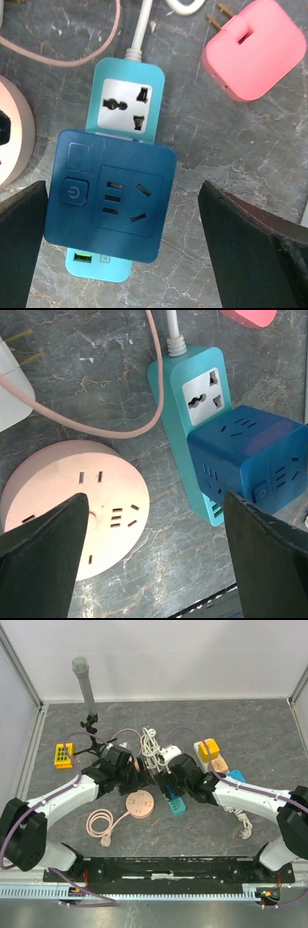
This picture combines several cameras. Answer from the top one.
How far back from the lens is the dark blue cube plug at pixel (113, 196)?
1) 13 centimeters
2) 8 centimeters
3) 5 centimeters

1

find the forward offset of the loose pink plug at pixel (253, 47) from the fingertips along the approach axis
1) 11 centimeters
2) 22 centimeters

1

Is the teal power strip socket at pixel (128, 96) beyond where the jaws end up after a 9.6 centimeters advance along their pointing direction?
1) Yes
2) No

2

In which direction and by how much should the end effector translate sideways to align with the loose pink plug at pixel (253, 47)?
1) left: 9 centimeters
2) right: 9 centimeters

2

